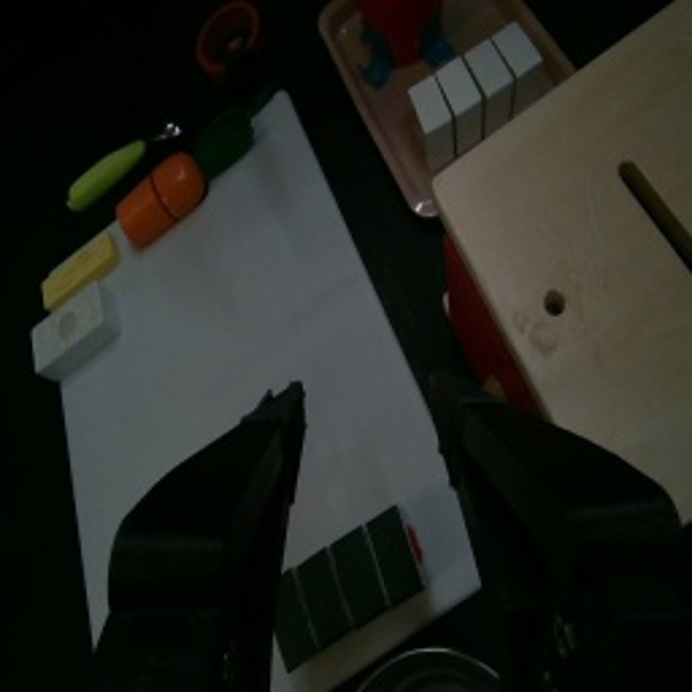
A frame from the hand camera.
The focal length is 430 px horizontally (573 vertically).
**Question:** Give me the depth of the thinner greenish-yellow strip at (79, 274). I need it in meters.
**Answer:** 0.394

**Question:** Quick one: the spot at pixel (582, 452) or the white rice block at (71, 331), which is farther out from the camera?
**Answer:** white rice block at (71, 331)

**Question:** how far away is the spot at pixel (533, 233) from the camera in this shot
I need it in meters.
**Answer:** 0.186

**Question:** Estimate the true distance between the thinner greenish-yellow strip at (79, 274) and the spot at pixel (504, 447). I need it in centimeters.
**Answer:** 42.1

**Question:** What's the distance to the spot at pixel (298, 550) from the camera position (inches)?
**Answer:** 11.2

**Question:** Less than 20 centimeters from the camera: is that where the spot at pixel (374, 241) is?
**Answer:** No

